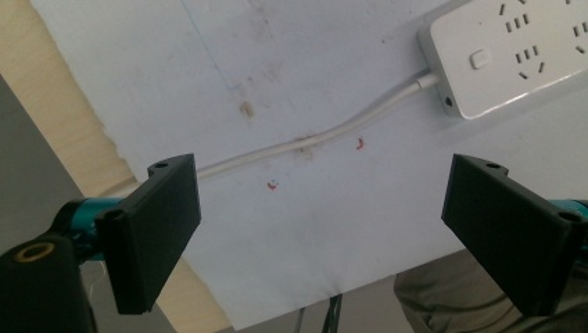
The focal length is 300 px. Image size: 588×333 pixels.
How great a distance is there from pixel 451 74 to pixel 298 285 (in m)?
0.251

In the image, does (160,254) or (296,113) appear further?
(296,113)

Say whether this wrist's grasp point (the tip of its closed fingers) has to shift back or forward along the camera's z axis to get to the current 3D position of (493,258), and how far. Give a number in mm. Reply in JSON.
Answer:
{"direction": "back", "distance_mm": 31}

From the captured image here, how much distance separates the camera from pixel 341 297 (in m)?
0.335

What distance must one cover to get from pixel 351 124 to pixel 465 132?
0.104 metres

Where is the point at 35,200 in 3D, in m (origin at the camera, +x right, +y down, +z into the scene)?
(-0.724, 0.098, 0.838)

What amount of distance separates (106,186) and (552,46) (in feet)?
1.393

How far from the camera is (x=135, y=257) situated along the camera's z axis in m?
0.068

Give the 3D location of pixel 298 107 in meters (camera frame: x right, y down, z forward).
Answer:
(0.006, -0.055, 0.282)

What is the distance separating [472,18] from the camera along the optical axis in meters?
0.226

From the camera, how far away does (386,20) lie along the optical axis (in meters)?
0.258

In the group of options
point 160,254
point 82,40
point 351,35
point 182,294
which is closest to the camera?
point 160,254

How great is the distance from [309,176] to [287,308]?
0.155 m

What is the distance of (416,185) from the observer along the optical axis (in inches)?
11.38

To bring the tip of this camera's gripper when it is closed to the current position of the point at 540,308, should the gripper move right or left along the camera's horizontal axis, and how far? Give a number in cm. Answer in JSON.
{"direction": "right", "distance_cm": 4.6}

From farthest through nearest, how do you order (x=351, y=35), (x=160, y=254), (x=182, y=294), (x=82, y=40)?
1. (x=182, y=294)
2. (x=82, y=40)
3. (x=351, y=35)
4. (x=160, y=254)

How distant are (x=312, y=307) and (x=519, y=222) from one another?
1.094 ft

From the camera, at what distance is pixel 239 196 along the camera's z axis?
30.7 centimetres

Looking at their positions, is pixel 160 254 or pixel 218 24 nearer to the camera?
pixel 160 254

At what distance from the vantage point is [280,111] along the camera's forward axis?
28.4cm

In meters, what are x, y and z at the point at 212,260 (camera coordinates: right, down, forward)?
(-0.087, 0.103, 0.327)

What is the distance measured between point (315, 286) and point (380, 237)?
8.9cm

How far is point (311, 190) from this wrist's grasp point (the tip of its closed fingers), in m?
0.188

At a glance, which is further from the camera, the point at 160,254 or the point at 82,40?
the point at 82,40

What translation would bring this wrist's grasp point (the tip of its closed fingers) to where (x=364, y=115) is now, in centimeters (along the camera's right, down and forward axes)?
(5.5, -5.3, 16.5)

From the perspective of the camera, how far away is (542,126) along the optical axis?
0.269 metres

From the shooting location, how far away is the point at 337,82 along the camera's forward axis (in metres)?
0.273
